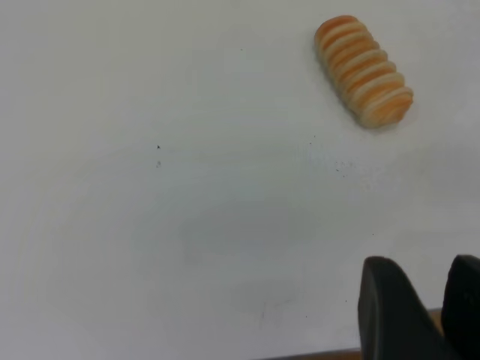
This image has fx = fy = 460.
how big is the soft bread lengthwise
Reply in plain English. -> Best guess, 143 millimeters.
